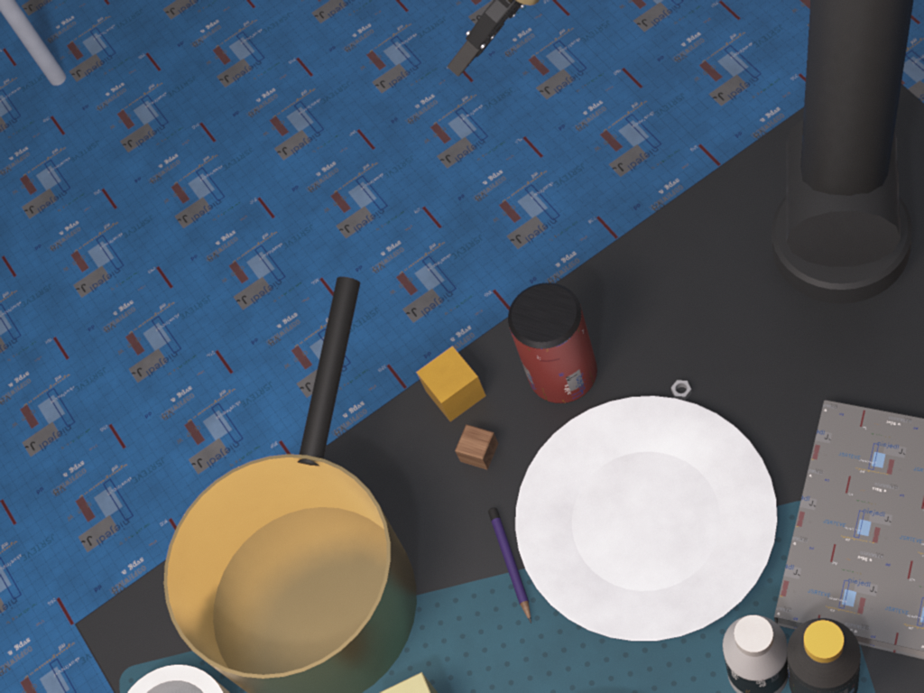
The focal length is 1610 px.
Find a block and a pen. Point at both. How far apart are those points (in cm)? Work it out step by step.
Block: at (451, 383), depth: about 149.6 cm
Pen: at (510, 561), depth: about 143.9 cm
Gap in the image plane: about 16.6 cm
Depth gap = 149.6 - 143.9 = 5.7 cm
Total distance = sqrt(gap in the image plane^2 + depth gap^2) = sqrt(16.6^2 + 5.7^2) = 17.6 cm
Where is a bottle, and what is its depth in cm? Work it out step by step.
Position in the image: (756, 655)
Edge pixels: (724, 654), (786, 654)
Size in the image = 786 - 724 = 62 px
Physical size: about 4.9 cm
Depth = focal length * physical size / size in the image = 1610 * 4.9 / 62 = 127.2 cm
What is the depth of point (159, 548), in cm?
224.1
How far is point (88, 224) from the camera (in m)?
2.524
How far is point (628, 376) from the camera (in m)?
1.511
